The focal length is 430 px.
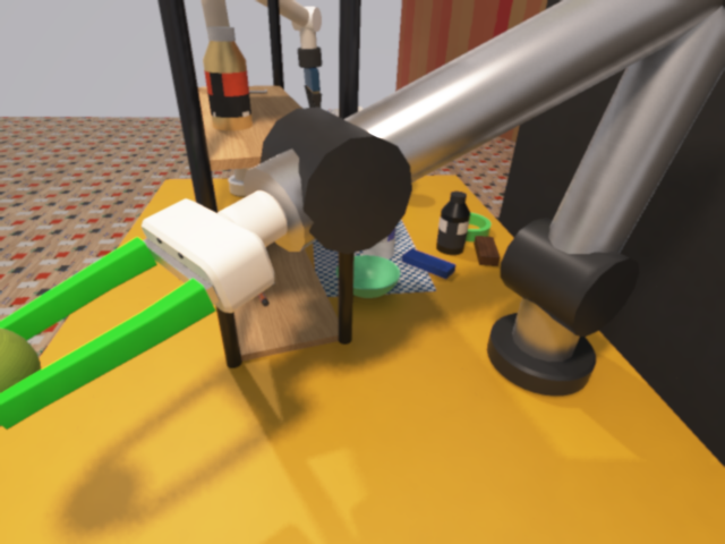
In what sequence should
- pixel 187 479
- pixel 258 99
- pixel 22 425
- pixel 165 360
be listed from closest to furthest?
pixel 187 479 → pixel 22 425 → pixel 165 360 → pixel 258 99

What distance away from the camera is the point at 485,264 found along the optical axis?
802 millimetres

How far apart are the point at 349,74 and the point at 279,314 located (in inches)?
14.13

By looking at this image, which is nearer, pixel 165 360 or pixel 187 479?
pixel 187 479

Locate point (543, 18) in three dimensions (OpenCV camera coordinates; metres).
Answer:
(0.153, -0.214, 0.361)

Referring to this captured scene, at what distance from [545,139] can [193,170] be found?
925 millimetres

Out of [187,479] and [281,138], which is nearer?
[281,138]

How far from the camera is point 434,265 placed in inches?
30.01

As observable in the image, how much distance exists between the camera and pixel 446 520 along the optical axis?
1.325 ft

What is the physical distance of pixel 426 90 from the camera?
0.359m

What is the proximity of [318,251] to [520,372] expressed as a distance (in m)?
0.440

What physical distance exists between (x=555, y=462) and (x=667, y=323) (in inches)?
16.76

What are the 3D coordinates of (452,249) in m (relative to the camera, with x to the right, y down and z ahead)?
(0.174, -0.043, 0.825)

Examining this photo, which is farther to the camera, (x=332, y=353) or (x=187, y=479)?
(x=332, y=353)

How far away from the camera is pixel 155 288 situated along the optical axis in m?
0.706

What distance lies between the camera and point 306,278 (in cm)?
72.7

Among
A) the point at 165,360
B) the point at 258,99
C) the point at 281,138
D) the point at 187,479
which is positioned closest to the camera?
the point at 281,138

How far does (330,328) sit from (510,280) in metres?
0.257

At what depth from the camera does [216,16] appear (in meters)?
0.828

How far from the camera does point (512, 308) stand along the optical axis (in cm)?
69.1

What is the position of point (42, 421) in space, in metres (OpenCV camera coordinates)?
(-0.362, 0.168, 0.482)

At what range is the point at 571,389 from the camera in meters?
0.530

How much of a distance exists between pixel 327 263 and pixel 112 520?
0.494 metres
